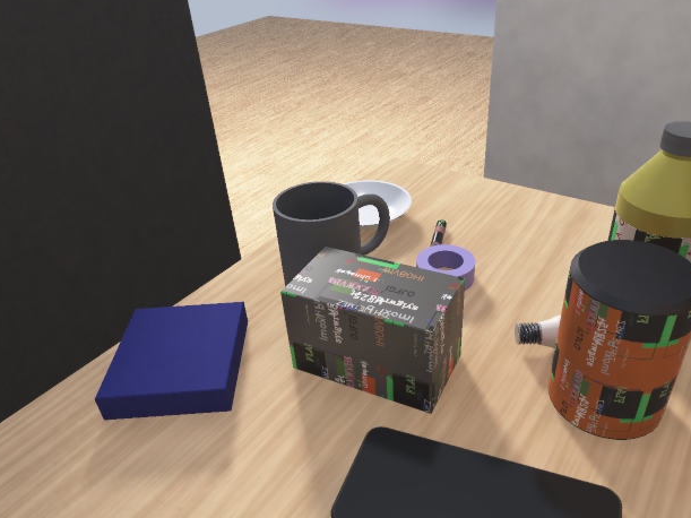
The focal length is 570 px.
Input: At what distance from the camera does the box seen at x=175, y=362 appear?
Output: 419 mm.
Input: Which is the more distant of the surface at x=346, y=239 and the phone seen at x=469, y=502?
Output: The surface at x=346, y=239.
Input: i need the depth for the mug seen at x=325, y=231
Output: 455 mm.
Input: distance from camera to the surface at x=392, y=199?
Output: 635 mm.
